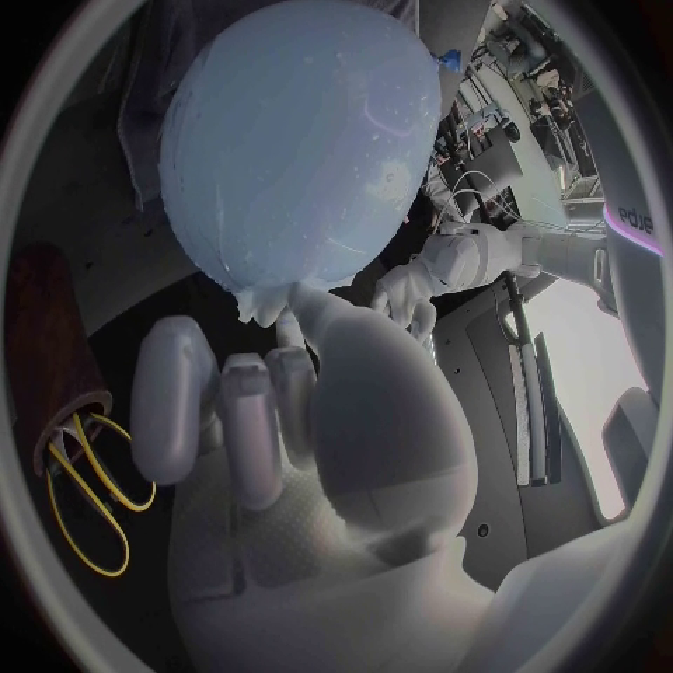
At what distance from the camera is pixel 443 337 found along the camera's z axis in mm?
2501

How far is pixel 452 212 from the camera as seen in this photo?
4.423ft

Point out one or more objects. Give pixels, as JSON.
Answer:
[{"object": "wrinkled pale sheet", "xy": [258, 300]}]

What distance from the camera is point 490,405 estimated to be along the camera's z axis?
1.296m
